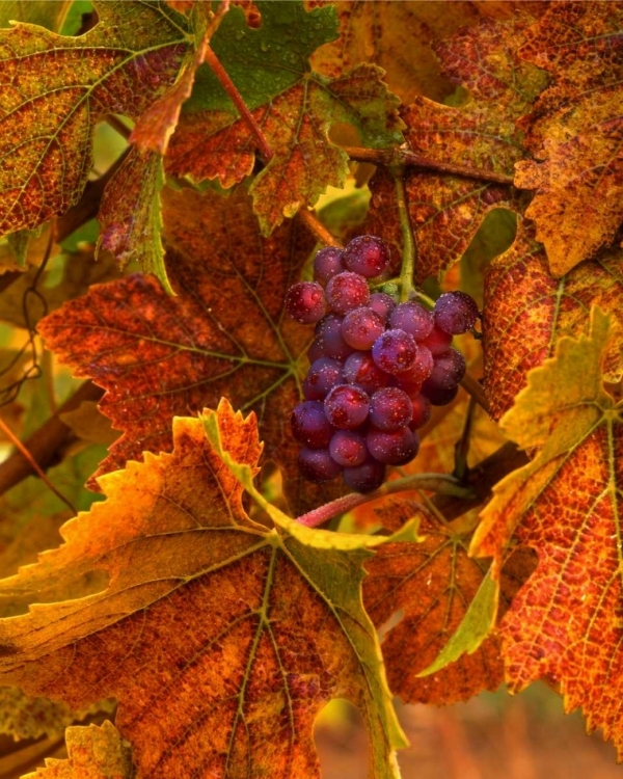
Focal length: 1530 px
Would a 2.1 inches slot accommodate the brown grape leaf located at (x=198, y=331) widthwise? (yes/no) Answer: No.
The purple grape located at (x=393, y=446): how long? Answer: Roughly 0.6 inches.
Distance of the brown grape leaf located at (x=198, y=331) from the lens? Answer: 19.0 inches from the camera.
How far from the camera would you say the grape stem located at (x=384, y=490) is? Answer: It's 17.6 inches away.
